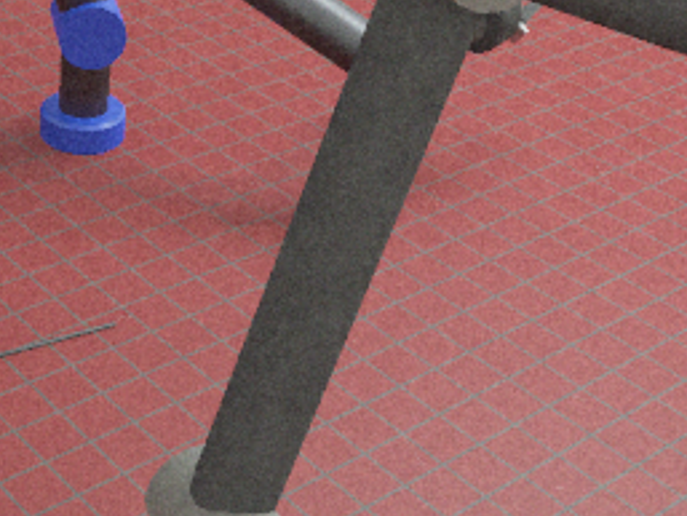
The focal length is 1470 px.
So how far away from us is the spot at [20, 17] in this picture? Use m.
About 1.72 m.
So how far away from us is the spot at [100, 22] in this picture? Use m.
About 1.40 m.
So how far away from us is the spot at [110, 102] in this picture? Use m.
About 1.50 m.
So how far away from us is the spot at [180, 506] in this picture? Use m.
About 0.82 m.
